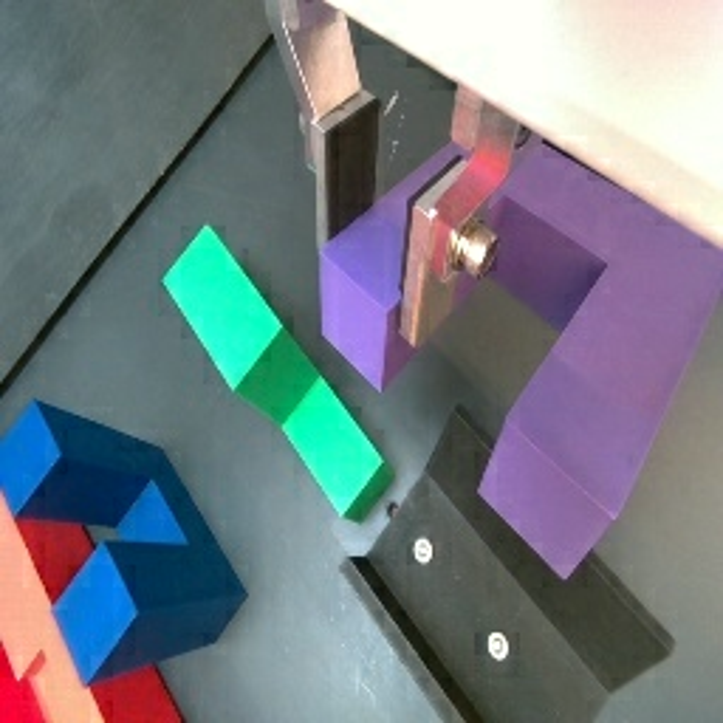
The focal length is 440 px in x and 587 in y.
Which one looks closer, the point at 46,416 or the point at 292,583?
the point at 46,416

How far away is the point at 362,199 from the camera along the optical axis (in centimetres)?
17.1

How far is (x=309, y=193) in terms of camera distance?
32.6 centimetres

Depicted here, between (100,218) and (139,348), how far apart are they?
0.286 feet

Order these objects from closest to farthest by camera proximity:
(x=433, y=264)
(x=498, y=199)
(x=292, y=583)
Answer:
(x=433, y=264), (x=498, y=199), (x=292, y=583)

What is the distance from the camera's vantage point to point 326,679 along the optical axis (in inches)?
9.74

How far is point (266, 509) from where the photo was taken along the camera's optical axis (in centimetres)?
27.8

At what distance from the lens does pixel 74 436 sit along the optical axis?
8.68 inches

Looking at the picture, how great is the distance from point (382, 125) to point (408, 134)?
0.067ft

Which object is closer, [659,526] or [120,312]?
[659,526]

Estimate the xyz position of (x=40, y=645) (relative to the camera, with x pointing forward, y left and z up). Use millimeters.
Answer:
(231, 164, -111)

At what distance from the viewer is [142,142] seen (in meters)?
0.343

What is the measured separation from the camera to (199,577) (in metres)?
0.233

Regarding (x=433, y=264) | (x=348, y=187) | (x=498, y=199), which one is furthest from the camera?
(x=498, y=199)

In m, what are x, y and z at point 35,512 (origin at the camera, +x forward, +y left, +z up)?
(0.207, 0.150, -0.053)

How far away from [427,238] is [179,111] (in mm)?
300

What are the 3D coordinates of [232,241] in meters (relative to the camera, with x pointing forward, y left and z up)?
(0.331, 0.090, 0.069)

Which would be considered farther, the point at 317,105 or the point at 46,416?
the point at 46,416

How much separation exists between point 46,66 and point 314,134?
11.03 inches

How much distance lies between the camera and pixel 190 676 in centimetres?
26.4

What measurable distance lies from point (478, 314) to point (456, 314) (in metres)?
0.014

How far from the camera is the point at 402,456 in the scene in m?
0.267

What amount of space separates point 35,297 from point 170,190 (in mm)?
120
